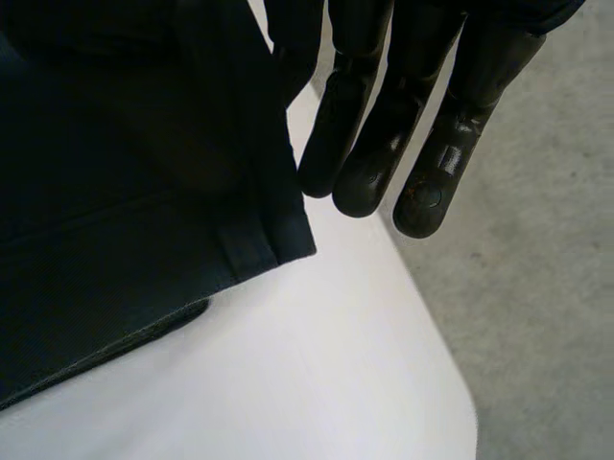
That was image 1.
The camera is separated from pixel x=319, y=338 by three hundred thirty-nine millimetres.
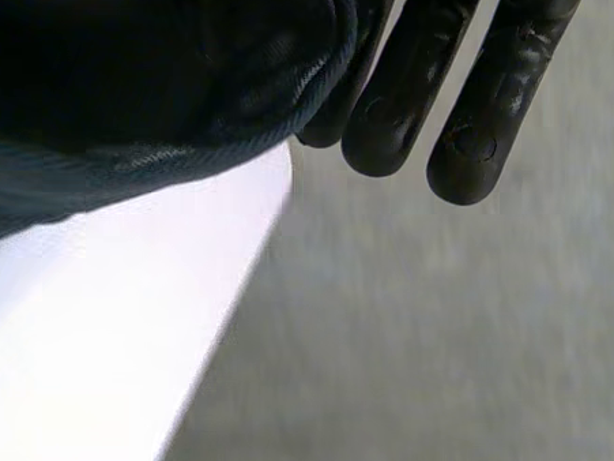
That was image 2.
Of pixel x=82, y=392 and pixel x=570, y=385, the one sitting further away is pixel x=570, y=385.
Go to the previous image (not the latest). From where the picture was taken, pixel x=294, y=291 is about three hundred thirty-eight millimetres away.
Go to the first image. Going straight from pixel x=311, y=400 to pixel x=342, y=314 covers one hundred nine millimetres.
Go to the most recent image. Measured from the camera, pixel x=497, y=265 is six hundred ninety-six millimetres away.
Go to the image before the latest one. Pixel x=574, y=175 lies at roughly four hundred ninety-five millimetres from the camera.
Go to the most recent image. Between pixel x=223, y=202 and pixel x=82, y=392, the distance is two hundred twenty-eight millimetres.
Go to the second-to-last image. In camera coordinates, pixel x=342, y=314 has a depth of three hundred ninety millimetres.
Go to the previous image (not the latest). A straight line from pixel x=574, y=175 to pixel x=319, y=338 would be four hundred twelve millimetres long.
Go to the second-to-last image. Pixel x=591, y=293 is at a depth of five hundred fourteen millimetres.
